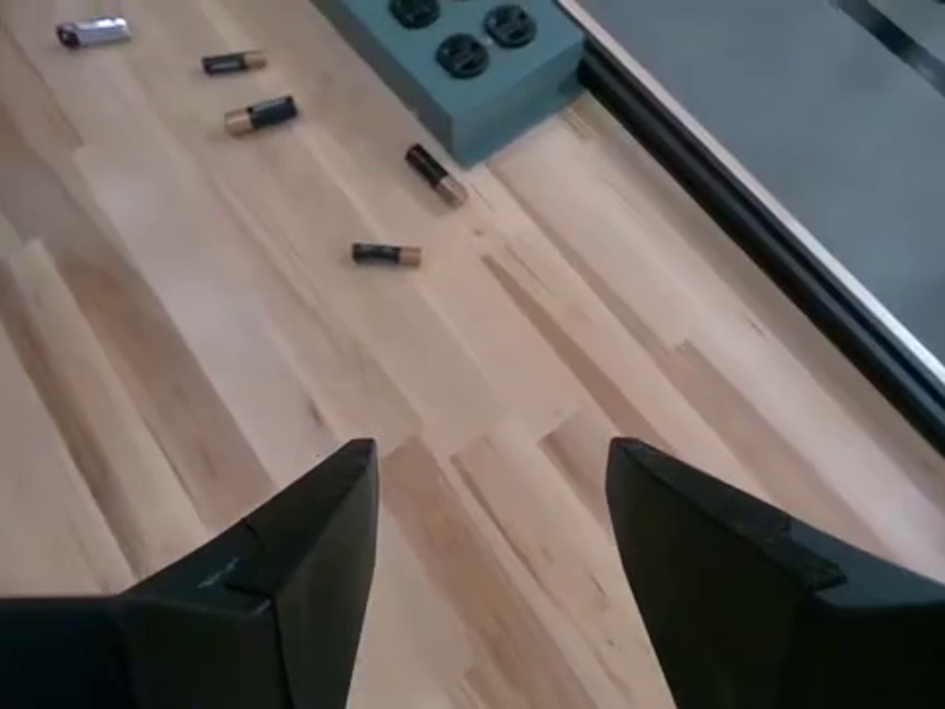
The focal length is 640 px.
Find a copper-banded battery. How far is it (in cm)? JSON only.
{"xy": [426, 166], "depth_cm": 41.5}
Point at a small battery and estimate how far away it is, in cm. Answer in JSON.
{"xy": [103, 30], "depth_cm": 46.0}
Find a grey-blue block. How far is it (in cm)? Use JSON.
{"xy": [483, 109], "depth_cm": 40.0}
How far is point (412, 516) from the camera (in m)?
0.358
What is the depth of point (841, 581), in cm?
6.0
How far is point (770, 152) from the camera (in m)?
1.499
